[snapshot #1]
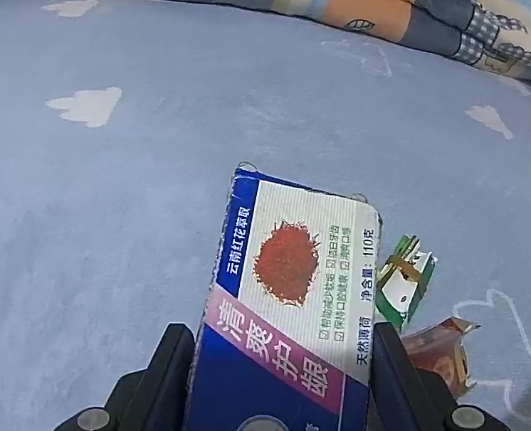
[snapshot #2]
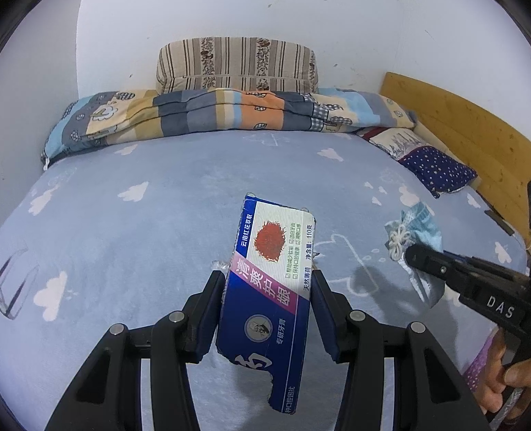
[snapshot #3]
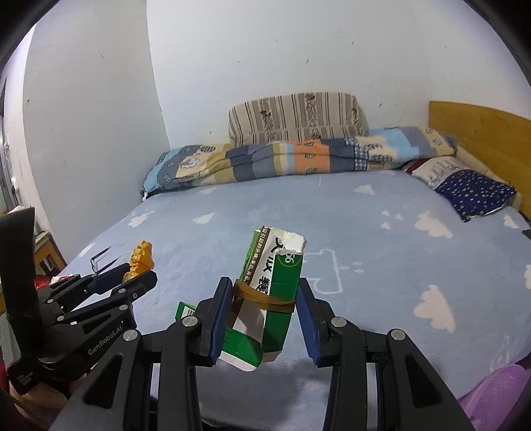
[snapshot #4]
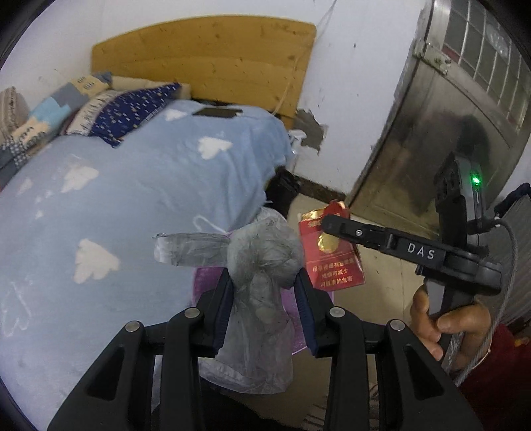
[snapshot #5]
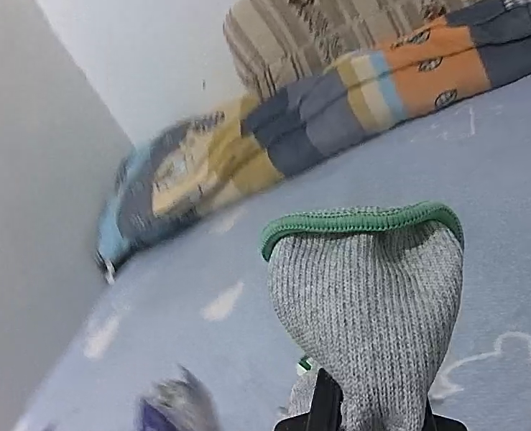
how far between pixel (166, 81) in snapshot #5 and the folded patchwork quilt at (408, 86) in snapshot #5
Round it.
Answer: Measured in 3D, the distance from pixel (166, 81) in snapshot #5 to the folded patchwork quilt at (408, 86) in snapshot #5 is 84 centimetres.
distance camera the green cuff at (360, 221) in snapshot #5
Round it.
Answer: Seen from the camera, the green cuff at (360, 221) in snapshot #5 lies at a depth of 10 centimetres.
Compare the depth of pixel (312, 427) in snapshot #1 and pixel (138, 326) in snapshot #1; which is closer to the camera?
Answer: Between pixel (312, 427) in snapshot #1 and pixel (138, 326) in snapshot #1, the one closer to the camera is pixel (312, 427) in snapshot #1.
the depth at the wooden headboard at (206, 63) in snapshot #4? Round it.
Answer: By my estimate, the wooden headboard at (206, 63) in snapshot #4 is 61 centimetres from the camera.
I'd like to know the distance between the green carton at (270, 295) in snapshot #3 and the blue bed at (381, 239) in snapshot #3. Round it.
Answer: The distance of the green carton at (270, 295) in snapshot #3 from the blue bed at (381, 239) in snapshot #3 is about 42 centimetres.
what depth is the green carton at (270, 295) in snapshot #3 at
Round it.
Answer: From the lens, the green carton at (270, 295) in snapshot #3 is about 11 centimetres away.
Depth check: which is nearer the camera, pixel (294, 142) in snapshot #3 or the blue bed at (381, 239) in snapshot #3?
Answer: Of pixel (294, 142) in snapshot #3 and the blue bed at (381, 239) in snapshot #3, nearest the camera position is the blue bed at (381, 239) in snapshot #3.
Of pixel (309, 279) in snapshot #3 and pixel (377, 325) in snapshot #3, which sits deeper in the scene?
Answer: Of the pair pixel (309, 279) in snapshot #3 and pixel (377, 325) in snapshot #3, the one farther out is pixel (309, 279) in snapshot #3.
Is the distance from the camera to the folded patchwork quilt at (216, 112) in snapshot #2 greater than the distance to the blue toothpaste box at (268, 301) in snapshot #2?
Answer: yes
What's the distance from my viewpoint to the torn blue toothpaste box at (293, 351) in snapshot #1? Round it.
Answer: The range from the camera to the torn blue toothpaste box at (293, 351) in snapshot #1 is 11 centimetres.
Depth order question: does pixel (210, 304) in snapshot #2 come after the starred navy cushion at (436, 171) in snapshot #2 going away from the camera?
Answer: no
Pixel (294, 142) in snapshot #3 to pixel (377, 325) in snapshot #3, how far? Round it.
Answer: The Euclidean distance from pixel (294, 142) in snapshot #3 to pixel (377, 325) in snapshot #3 measures 87 centimetres.
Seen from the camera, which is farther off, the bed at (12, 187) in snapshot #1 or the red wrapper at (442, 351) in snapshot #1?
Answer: Of the bed at (12, 187) in snapshot #1 and the red wrapper at (442, 351) in snapshot #1, the one sitting further away is the bed.
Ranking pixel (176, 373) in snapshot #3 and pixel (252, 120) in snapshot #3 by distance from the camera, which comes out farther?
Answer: In terms of distance to the camera, between pixel (176, 373) in snapshot #3 and pixel (252, 120) in snapshot #3 the larger belongs to pixel (252, 120) in snapshot #3.
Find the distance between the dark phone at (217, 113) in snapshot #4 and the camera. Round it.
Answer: The distance between the lens and the dark phone at (217, 113) in snapshot #4 is 59 centimetres.
